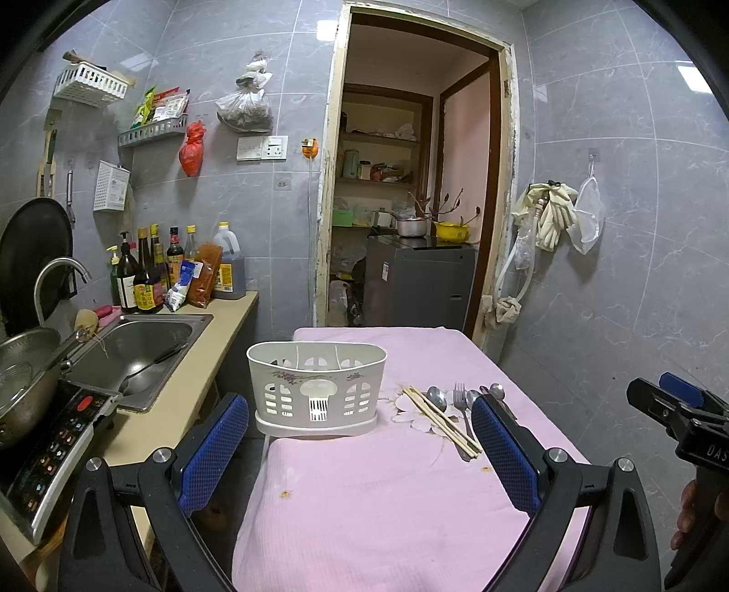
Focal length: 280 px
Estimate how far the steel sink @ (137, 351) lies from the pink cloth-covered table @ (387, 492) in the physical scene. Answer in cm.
80.8 centimeters
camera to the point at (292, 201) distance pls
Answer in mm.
862 millimeters.
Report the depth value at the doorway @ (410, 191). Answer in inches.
The depth is 85.3 inches.
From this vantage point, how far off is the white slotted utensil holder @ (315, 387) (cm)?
Around 34.7 centimeters.
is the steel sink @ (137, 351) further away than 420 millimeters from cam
Yes.
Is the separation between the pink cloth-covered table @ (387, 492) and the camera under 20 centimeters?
No.
